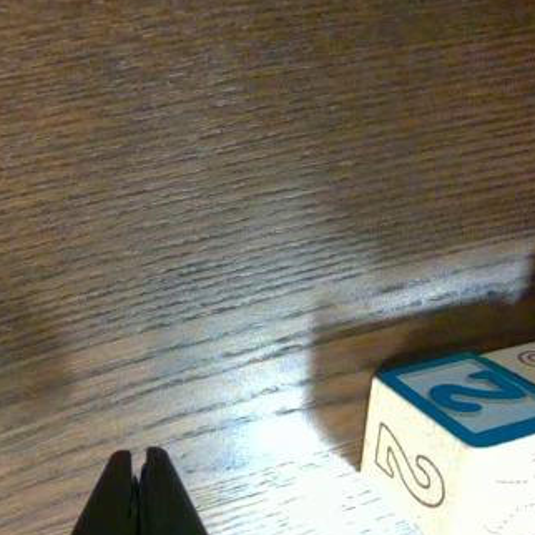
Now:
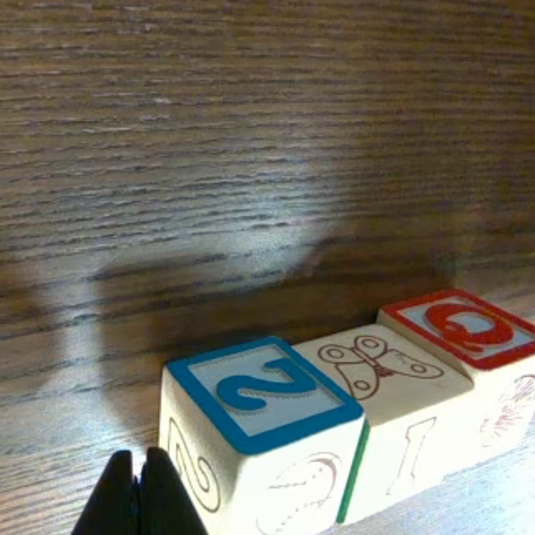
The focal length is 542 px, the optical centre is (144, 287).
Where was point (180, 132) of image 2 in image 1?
[362, 184]
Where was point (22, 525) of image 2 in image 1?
[239, 534]
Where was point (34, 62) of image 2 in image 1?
[246, 149]
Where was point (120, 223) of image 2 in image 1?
[315, 266]
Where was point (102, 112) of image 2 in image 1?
[298, 179]
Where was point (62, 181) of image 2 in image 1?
[269, 239]
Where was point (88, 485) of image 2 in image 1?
[294, 498]
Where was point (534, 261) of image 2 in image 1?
out of view
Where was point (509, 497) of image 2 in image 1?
out of view
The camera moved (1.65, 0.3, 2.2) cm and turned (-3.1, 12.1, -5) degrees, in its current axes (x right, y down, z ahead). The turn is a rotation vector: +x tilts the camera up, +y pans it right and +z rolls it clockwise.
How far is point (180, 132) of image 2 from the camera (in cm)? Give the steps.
Same point in image 1: (362, 184)
Lens distortion: small
Corrected for the turn = (362, 184) rotated by (3.1, -12.1, 5) degrees = (248, 174)
Parallax in x = 248 - 180 = 68 px
Pixels from centre = 248 - 144 = 104 px
Depth = (focal length * move right - pixels from centre * move ahead) / parallax = (542 * 1.65 - 104 * 2.2) / 68 = (894.3 - 228.8) / 68 = 665.5 / 68 = 9.8 cm
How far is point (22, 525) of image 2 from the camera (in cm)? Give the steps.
Same point in image 1: (239, 534)
Lens distortion: small
Corrected for the turn = (239, 534) rotated by (3.1, -12.1, 5) degrees = (103, 499)
Parallax in x = 103 - 22 = 81 px
Pixels from centre = 103 - 144 = -41 px
Depth = (focal length * move right - pixels from centre * move ahead) / parallax = (542 * 1.65 - (-41) * 2.2) / 81 = (894.3 - (-90.2)) / 81 = 984.5 / 81 = 12.2 cm
